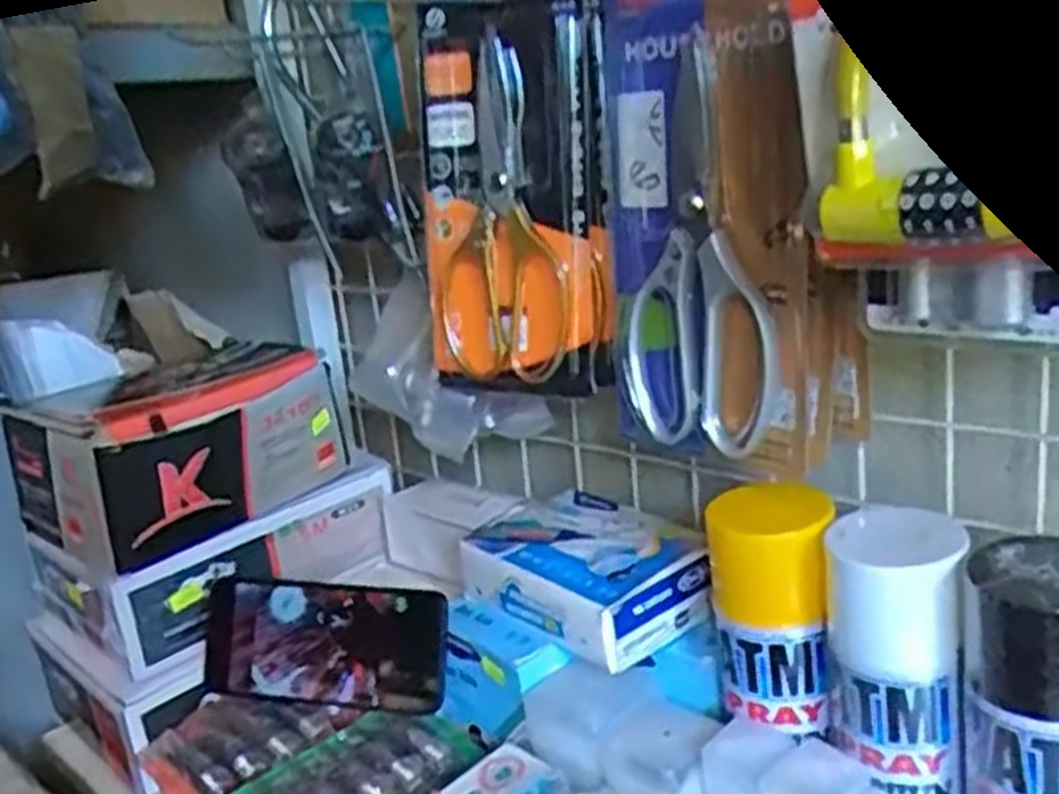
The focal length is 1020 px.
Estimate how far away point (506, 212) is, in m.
0.608
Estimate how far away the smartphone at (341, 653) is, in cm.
64.6
